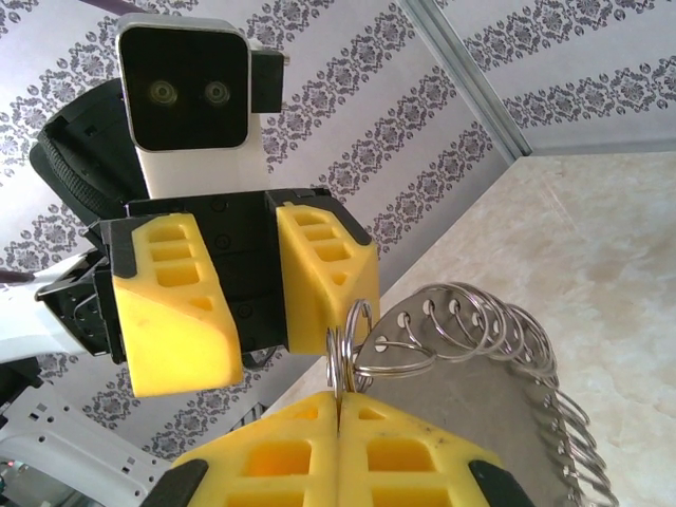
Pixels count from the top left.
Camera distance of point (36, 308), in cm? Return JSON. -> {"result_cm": 26.8}
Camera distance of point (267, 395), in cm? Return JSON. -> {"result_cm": 82.1}
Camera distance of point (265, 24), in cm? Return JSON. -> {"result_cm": 69.0}
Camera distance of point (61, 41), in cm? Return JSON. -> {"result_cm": 61.9}
